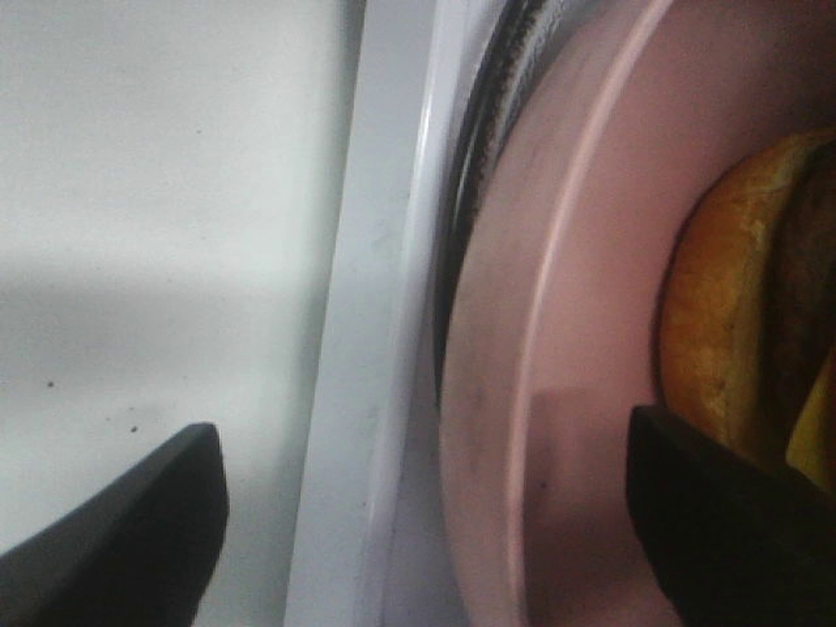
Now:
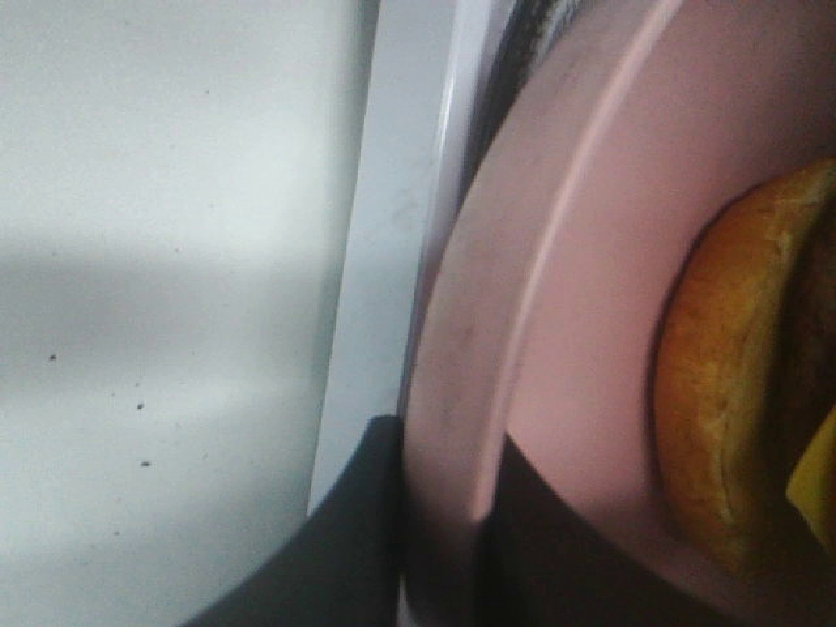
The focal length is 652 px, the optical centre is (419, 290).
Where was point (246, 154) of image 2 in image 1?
[236, 188]
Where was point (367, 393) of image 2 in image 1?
[351, 414]
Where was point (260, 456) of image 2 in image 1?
[250, 474]
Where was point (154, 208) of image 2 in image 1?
[149, 241]
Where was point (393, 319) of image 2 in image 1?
[375, 344]
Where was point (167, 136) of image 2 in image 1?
[161, 174]
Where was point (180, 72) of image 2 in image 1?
[174, 114]
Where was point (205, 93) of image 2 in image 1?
[197, 132]
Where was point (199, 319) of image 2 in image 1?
[191, 344]
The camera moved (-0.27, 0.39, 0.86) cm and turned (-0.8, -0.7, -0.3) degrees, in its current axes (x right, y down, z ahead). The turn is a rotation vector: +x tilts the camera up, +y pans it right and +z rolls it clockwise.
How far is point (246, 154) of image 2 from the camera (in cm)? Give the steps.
In image 1: (236, 188)
Lens distortion: small
With the camera's turn undone = (236, 188) rotated by (0.8, 0.7, 0.3) degrees = (245, 178)
Parallax in y = 178 - 154 = 24 px
Pixels from centre = 178 - 290 = -112 px
Depth = (focal length × move down - pixels from centre × move ahead) / parallax = (652 × 0.39 - (-112) × 0.86) / 24 = (254.28 - (-96.32)) / 24 = 350.6 / 24 = 14.6 cm
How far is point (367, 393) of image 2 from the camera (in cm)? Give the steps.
In image 1: (351, 414)
Lens distortion: small
With the camera's turn undone = (351, 414) rotated by (0.8, 0.7, 0.3) degrees = (359, 404)
Parallax in y = 404 - 393 = 11 px
Pixels from centre = 404 - 290 = 114 px
Depth = (focal length × move down - pixels from centre × move ahead) / parallax = (652 × 0.39 - 114 × 0.86) / 11 = (254.28 - 98.04) / 11 = 156.24 / 11 = 14.2 cm
